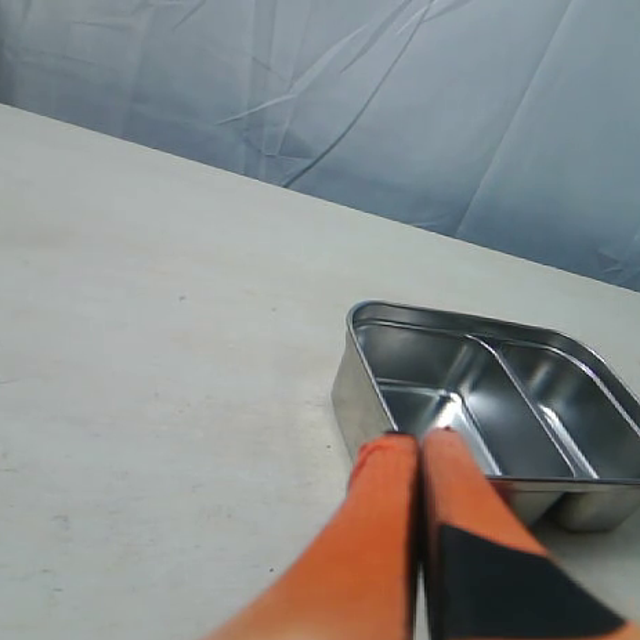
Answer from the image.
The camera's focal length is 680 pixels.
forward gripper travel left to the lunch box seen at <350, 401> - 266 millimetres.
L/R offset from the fingertips to the lunch box seen at <350, 401> - Left: 39 millimetres.
